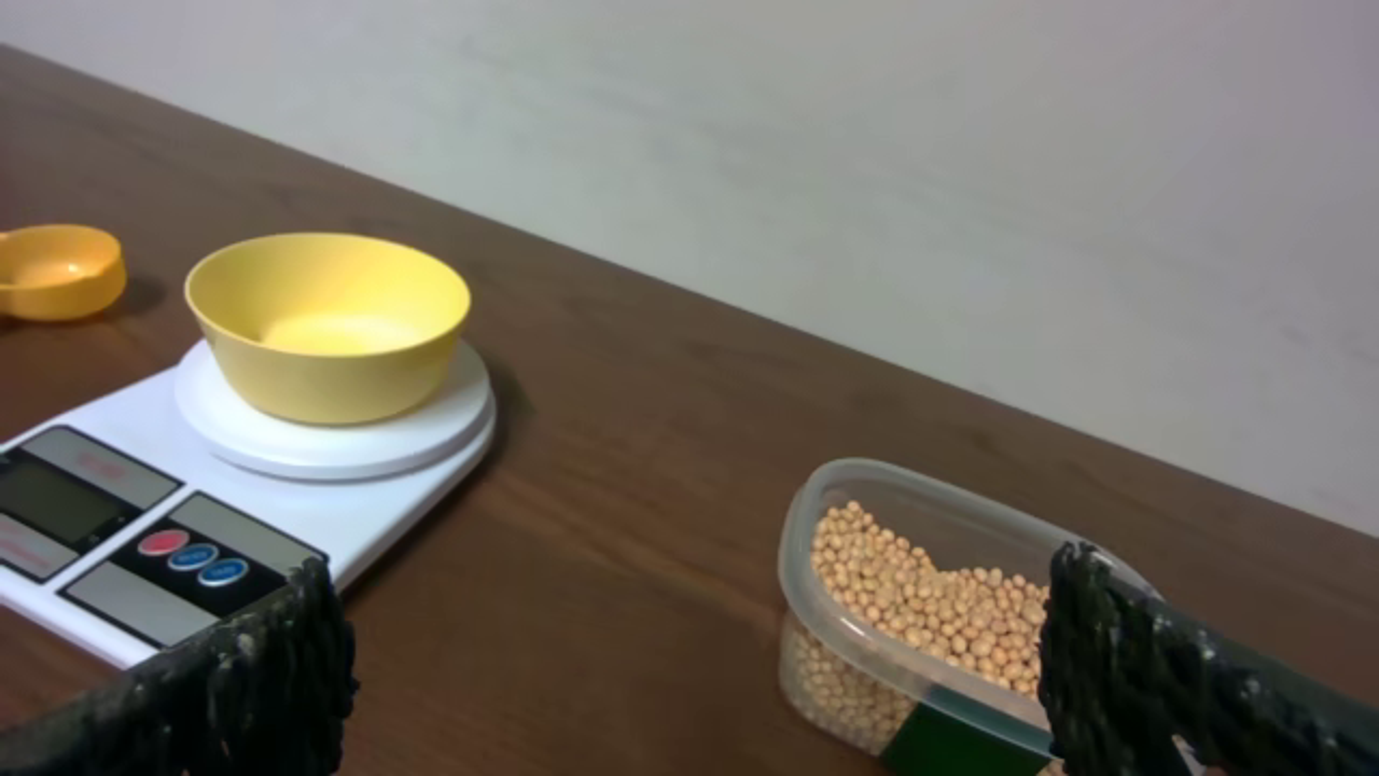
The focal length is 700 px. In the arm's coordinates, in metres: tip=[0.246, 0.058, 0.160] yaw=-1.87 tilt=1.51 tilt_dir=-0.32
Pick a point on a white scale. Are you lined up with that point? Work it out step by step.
White scale: pixel (175, 494)
Where the gripper would land if lowered straight down: below the image
Offset right in the image ~ -0.180 m
Offset up in the image ~ 0.158 m
Image right, in the arm's axes = (cos(yaw), sin(yaw)) = (cos(-1.87), sin(-1.87)) = (-0.295, -0.956)
Image up, in the arm's axes = (-sin(yaw), cos(yaw)) = (0.956, -0.295)
Move = offset right * image right + offset up * image up = -0.180 * (-0.295, -0.956) + 0.158 * (0.956, -0.295) = (0.204, 0.125) m
Goal = tip + move = (0.246, 0.058) + (0.204, 0.125) = (0.450, 0.183) m
Length of the move = sqrt(0.204**2 + 0.125**2) = 0.239 m
Lined up (within 0.02 m)? 0.239 >= 0.02, so no
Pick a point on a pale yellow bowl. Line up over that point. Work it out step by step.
Pale yellow bowl: pixel (332, 311)
Where the gripper would land if lowered straight down: below the image
Offset right in the image ~ -0.163 m
Offset up in the image ~ 0.264 m
Image right, in the arm's axes = (cos(yaw), sin(yaw)) = (cos(-1.87), sin(-1.87)) = (-0.295, -0.956)
Image up, in the arm's axes = (-sin(yaw), cos(yaw)) = (0.956, -0.295)
Move = offset right * image right + offset up * image up = -0.163 * (-0.295, -0.956) + 0.264 * (0.956, -0.295) = (0.300, 0.078) m
Goal = tip + move = (0.246, 0.058) + (0.300, 0.078) = (0.546, 0.136) m
Length of the move = sqrt(0.300**2 + 0.078**2) = 0.310 m
Lined up before the move (within 0.02 m)? 0.310 >= 0.02, so no
